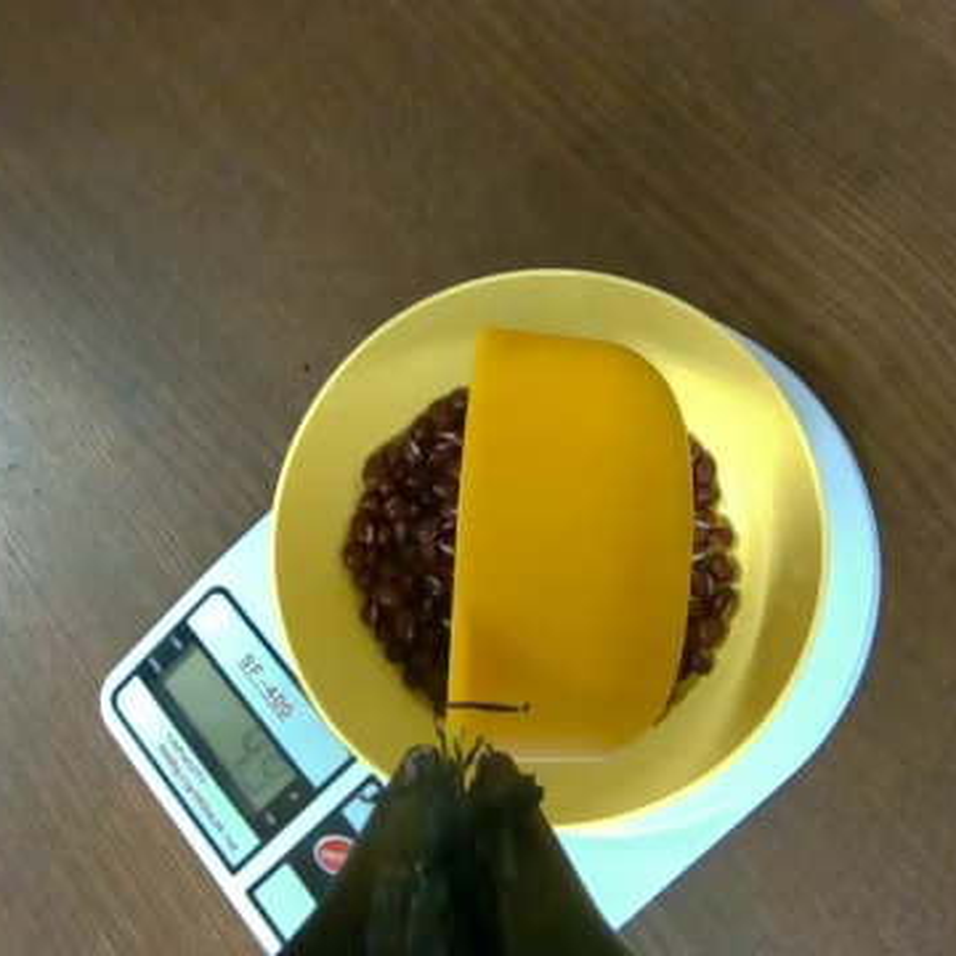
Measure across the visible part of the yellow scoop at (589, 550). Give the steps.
Physical span ≈ 4.0 cm
Opposite edges: (457, 541), (687, 557)
Span in the image = sqrt((687 - 457)^2 + (557 - 541)^2) = 231 px
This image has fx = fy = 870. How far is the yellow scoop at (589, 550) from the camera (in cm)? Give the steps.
Distance = focal length * physical span / span in the image = 870 * 4.0 / 231 = 15.1 cm
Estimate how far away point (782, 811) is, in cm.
24.2
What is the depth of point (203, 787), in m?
0.260
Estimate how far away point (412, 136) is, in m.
0.300
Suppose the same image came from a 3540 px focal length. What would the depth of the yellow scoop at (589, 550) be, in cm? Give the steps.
Distance = focal length * physical span / span in the image = 3540 * 4.0 / 231 = 61.3 cm
